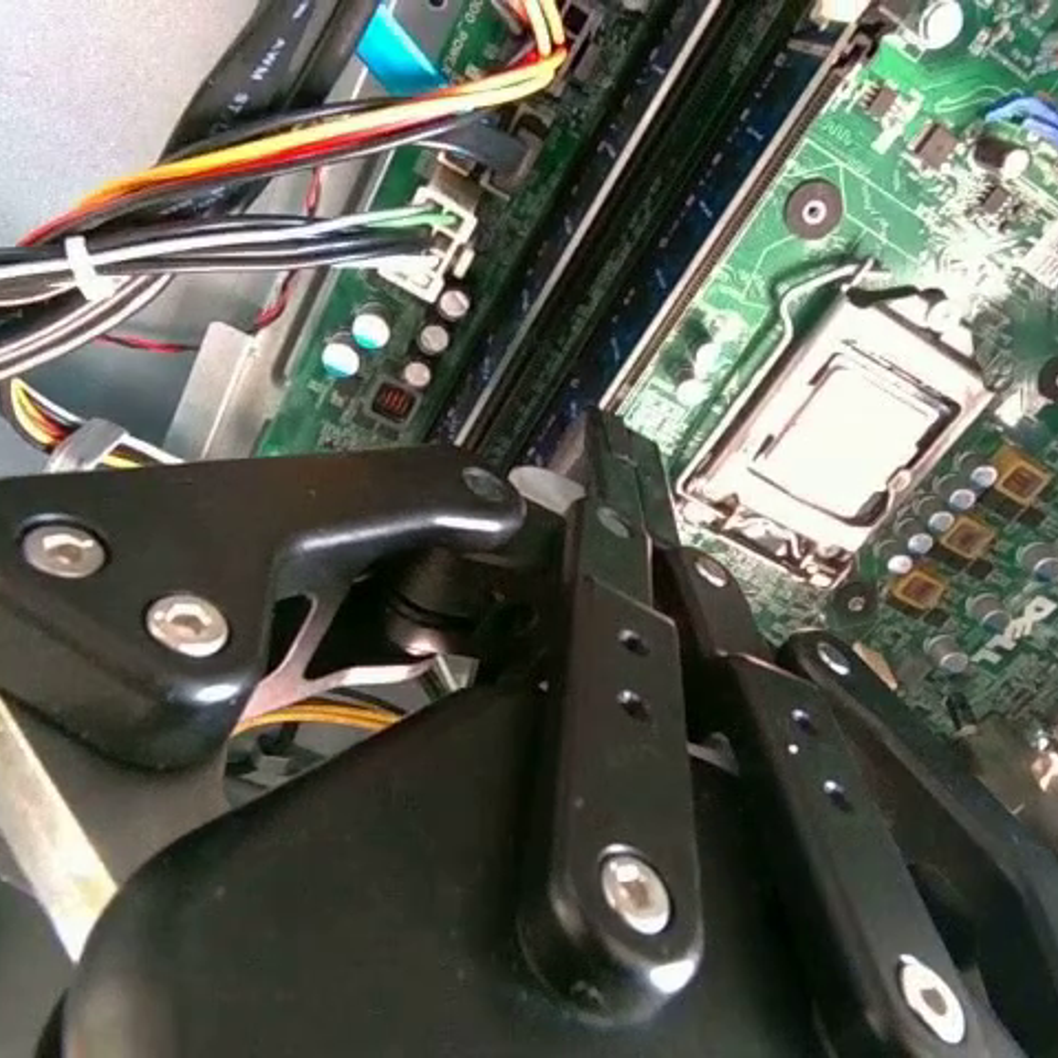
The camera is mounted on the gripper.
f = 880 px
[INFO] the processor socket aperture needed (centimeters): 6.5
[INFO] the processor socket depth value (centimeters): 19.9
